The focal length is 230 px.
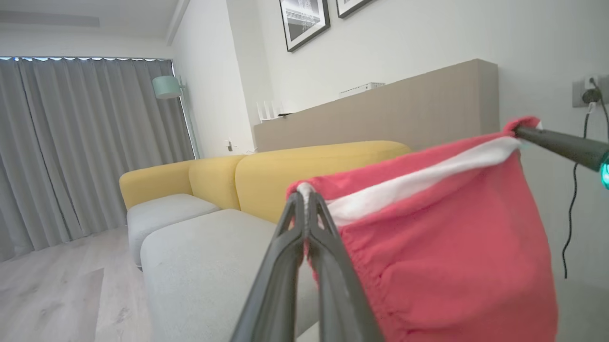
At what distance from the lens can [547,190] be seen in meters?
0.80

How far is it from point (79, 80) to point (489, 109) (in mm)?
3737

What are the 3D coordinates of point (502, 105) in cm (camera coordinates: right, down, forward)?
(76.0, -29.4, 87.0)

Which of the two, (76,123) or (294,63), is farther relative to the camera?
(76,123)

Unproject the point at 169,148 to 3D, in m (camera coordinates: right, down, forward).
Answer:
(-1.833, -0.451, 3.121)

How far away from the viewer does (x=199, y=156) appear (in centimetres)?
309.2

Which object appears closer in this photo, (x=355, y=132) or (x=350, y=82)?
(x=355, y=132)

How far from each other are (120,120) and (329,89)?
2.73 metres

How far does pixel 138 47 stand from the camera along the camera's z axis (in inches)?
110.99

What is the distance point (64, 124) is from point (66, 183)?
0.65 meters

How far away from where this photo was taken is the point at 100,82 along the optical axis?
2633 mm

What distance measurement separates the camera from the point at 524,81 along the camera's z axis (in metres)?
0.80

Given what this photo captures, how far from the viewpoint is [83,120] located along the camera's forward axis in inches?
100.45

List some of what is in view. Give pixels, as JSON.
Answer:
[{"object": "cloth", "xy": [452, 247]}]

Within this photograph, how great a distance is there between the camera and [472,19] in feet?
2.85

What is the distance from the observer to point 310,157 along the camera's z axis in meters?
0.96

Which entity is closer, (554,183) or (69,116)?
(554,183)

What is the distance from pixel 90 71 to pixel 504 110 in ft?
12.48
